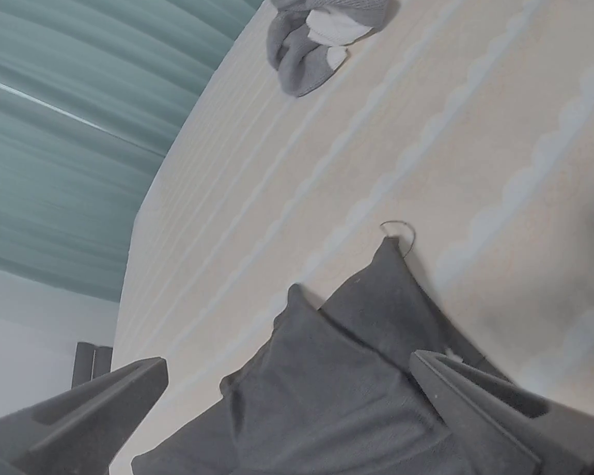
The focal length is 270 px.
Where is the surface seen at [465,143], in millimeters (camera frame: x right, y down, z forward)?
(113, -61, 156)

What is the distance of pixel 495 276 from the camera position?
0.126m

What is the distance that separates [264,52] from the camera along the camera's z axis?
0.541m

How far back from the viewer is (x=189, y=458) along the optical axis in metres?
0.260

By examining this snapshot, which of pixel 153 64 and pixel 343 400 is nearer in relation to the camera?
pixel 343 400

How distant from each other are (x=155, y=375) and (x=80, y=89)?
1.693 metres

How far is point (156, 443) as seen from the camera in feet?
1.220

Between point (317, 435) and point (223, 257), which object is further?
point (223, 257)

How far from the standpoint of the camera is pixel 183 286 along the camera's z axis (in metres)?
0.449

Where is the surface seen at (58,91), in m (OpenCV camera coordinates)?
(-1.283, -0.779, 0.995)

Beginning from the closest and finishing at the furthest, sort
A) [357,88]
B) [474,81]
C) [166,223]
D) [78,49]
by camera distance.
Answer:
[474,81] < [357,88] < [166,223] < [78,49]

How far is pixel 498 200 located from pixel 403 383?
0.119 m

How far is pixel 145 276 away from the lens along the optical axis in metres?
0.713

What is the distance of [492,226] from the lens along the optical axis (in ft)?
0.438

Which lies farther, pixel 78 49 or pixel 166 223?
pixel 78 49

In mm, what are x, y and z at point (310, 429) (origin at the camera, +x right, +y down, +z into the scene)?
(11, 140, 171)

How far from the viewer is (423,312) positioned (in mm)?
147

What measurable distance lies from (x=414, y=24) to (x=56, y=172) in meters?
1.977

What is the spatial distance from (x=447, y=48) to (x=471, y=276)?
189mm

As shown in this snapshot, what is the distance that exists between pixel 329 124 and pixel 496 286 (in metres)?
0.221

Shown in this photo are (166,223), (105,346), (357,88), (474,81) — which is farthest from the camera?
(105,346)

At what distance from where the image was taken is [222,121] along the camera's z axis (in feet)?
1.930

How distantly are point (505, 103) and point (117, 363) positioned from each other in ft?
3.629
